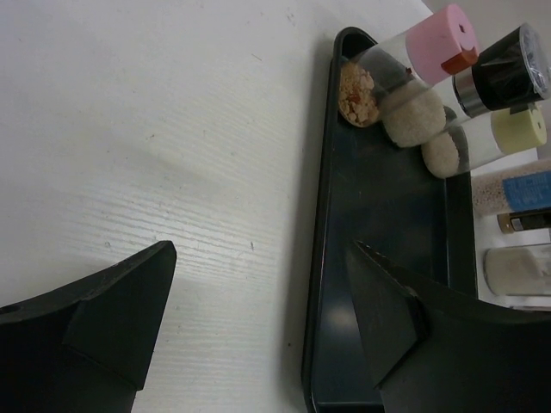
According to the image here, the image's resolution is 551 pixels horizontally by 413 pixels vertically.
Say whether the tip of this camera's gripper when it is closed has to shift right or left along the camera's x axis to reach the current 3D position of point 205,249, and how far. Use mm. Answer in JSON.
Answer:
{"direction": "left", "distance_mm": 35}

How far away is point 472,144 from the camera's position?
0.350m

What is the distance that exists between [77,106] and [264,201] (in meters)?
0.128

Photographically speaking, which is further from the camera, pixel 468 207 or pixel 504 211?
pixel 504 211

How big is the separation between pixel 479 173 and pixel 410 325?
500 millimetres

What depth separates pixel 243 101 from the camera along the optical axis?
0.808 feet

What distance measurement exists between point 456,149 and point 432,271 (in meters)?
0.135

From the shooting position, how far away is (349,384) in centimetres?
25.8

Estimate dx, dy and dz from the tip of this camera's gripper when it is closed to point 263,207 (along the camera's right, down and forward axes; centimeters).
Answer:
(0.0, -1.9, 9.0)

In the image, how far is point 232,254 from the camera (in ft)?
0.713

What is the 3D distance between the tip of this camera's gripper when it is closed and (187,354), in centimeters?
8.6

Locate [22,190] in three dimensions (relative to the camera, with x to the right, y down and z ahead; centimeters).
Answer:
(-11.6, -1.0, 15.6)

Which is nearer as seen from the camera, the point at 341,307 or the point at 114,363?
the point at 114,363

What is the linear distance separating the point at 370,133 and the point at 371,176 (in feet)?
0.154

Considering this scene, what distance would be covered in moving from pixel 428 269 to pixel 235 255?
0.237 m

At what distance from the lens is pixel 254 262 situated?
226 millimetres

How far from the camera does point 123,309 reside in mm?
99

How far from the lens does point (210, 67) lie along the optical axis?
0.235 metres

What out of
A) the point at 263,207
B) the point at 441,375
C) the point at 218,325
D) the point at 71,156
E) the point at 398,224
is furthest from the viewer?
the point at 398,224

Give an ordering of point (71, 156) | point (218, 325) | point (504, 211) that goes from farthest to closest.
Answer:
point (504, 211), point (218, 325), point (71, 156)

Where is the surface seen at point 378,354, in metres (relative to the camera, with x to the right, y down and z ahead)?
(0.034, 0.044, 0.104)

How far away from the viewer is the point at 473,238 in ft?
1.248

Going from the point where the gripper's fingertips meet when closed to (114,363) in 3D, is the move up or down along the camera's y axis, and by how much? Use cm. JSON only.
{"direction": "down", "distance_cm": 2.6}

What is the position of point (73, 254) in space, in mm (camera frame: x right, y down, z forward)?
(-97, 21, 164)

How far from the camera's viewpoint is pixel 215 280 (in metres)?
0.207

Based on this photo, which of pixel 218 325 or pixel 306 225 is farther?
pixel 306 225

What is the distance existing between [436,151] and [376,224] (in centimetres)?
13.3
